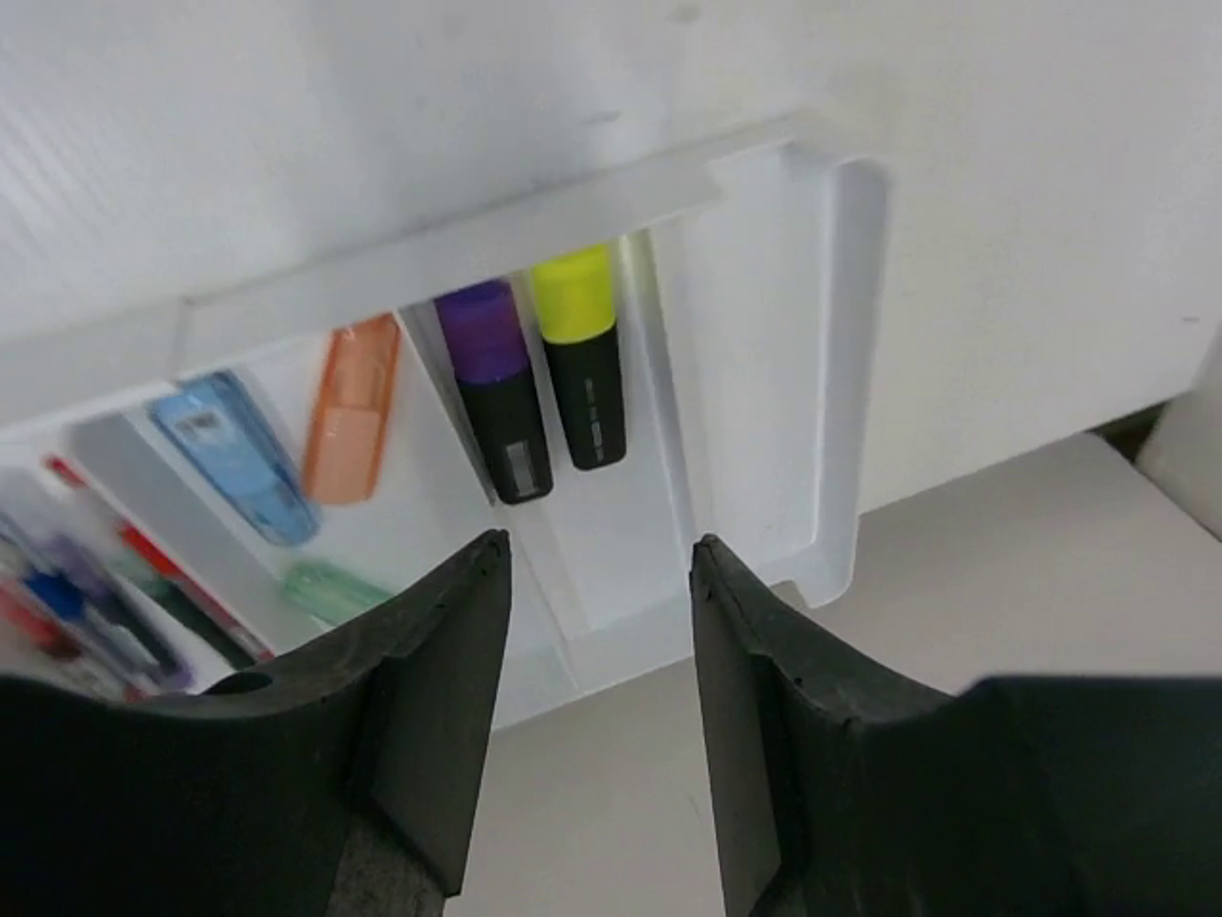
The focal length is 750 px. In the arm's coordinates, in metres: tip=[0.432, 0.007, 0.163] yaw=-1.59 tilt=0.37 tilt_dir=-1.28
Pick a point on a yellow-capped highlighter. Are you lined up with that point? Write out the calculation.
Yellow-capped highlighter: pixel (575, 285)
Where the gripper would land: (466, 235)
Error right in the image ≈ 0.030 m
Error up in the image ≈ -0.014 m
Image right, in the arm's axes = (cos(yaw), sin(yaw)) = (cos(-1.59), sin(-1.59)) = (-0.019, -1.000)
Image up, in the arm's axes = (-sin(yaw), cos(yaw)) = (1.000, -0.019)
Move = error right · image right + error up · image up = 0.030 · (-0.019, -1.000) + (-0.014) · (1.000, -0.019) = (-0.015, -0.030) m
Goal = tip + move = (0.432, 0.007) + (-0.015, -0.030) = (0.417, -0.023) m
Length of the move = √((-0.015)² + (-0.030)²) = 0.034 m
Lined up (within 0.02 m)? 0.034 ≥ 0.02, so no
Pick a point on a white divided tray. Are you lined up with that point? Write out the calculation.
White divided tray: pixel (745, 234)
Where the gripper would land: (466, 235)
Error right in the image ≈ 0.100 m
Error up in the image ≈ -0.015 m
Image right, in the arm's axes = (cos(yaw), sin(yaw)) = (cos(-1.59), sin(-1.59)) = (-0.019, -1.000)
Image up, in the arm's axes = (-sin(yaw), cos(yaw)) = (1.000, -0.019)
Move = error right · image right + error up · image up = 0.100 · (-0.019, -1.000) + (-0.015) · (1.000, -0.019) = (-0.017, -0.100) m
Goal = tip + move = (0.432, 0.007) + (-0.017, -0.100) = (0.415, -0.093) m
Length of the move = √((-0.017)² + (-0.100)²) = 0.101 m
Lined up (within 0.02 m)? 0.101 ≥ 0.02, so no
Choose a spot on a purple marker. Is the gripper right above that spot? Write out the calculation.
Purple marker: pixel (482, 329)
Where the gripper would land: (466, 235)
Error right in the image ≈ -0.002 m
Error up in the image ≈ -0.025 m
Image right, in the arm's axes = (cos(yaw), sin(yaw)) = (cos(-1.59), sin(-1.59)) = (-0.019, -1.000)
Image up, in the arm's axes = (-sin(yaw), cos(yaw)) = (1.000, -0.019)
Move = error right · image right + error up · image up = -0.002 · (-0.019, -1.000) + (-0.025) · (1.000, -0.019) = (-0.025, 0.002) m
Goal = tip + move = (0.432, 0.007) + (-0.025, 0.002) = (0.407, 0.009) m
Length of the move = √((-0.025)² + 0.002²) = 0.025 m
Lined up (within 0.02 m)? 0.025 ≥ 0.02, so no
